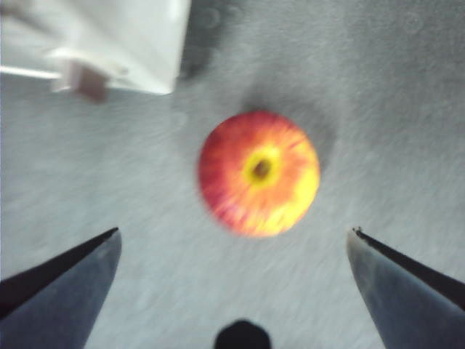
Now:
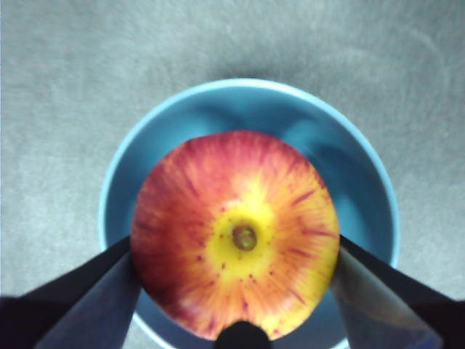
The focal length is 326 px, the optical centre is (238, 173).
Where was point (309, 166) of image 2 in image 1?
moved
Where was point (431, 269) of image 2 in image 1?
out of view
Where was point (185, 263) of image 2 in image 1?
moved
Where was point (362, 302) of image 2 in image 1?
on the gripper
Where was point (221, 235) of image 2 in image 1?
moved
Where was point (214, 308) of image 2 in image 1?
moved
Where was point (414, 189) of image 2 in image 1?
out of view
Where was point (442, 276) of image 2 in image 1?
out of view
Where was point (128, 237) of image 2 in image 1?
on the gripper
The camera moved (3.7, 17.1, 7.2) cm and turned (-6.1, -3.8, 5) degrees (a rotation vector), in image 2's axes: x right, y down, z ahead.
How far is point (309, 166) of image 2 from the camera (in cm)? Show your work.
Same point in image 1: it moved, so can't triangulate
Depth ≈ 10.4 cm
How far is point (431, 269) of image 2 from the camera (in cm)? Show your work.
Same point in image 1: out of view, so can't triangulate
Depth ≈ 17.8 cm
